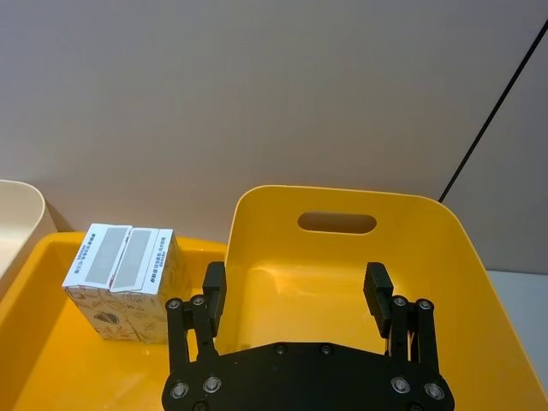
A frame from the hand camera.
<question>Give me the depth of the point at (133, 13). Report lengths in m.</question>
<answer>That's 0.224 metres.</answer>
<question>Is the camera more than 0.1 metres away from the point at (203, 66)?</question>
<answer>Yes</answer>
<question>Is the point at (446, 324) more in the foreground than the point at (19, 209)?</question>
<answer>Yes</answer>
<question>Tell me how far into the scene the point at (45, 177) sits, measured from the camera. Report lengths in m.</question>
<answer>Around 0.338 metres.</answer>
